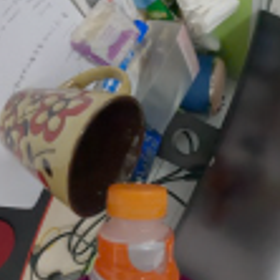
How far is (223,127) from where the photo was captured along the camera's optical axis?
0.397 metres

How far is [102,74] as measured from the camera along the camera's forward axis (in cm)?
20.8

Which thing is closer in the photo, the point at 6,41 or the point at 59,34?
the point at 6,41

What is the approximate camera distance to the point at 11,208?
0.279 metres

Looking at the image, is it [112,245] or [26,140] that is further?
[26,140]

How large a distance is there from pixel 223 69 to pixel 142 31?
0.929 feet

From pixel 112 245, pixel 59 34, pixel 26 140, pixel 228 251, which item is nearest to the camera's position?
pixel 112 245

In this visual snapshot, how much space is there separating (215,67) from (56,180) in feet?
1.546

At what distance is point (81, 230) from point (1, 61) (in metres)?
0.422

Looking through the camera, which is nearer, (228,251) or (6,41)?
(6,41)

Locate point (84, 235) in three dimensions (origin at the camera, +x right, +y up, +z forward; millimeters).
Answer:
(-133, -224, 477)

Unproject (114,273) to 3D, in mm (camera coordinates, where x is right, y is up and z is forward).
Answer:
(-12, -66, 95)

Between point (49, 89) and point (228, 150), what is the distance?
1.051ft

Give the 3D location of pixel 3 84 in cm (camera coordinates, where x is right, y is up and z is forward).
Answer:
(-14.2, 6.7, 19.8)

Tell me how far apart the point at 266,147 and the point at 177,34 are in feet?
0.810

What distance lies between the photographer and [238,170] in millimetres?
375

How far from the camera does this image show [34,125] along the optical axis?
156 millimetres

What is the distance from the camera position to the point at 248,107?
36.8 cm

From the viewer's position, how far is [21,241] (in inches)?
12.60

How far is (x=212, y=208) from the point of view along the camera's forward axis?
394 millimetres

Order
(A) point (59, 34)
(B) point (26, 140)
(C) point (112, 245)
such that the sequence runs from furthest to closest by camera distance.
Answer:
1. (A) point (59, 34)
2. (B) point (26, 140)
3. (C) point (112, 245)

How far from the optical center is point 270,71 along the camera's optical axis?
0.342 metres

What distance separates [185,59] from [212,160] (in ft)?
0.644
